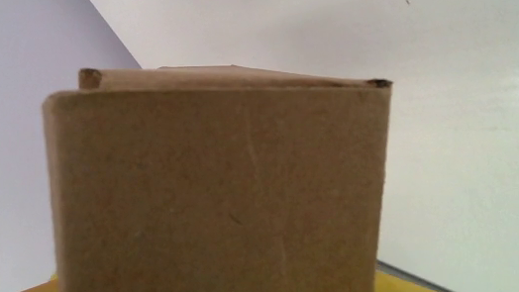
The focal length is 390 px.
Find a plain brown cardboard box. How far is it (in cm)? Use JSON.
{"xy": [217, 191], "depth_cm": 5.4}
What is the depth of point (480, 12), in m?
0.172
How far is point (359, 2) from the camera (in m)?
0.221
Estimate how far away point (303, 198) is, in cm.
5.6
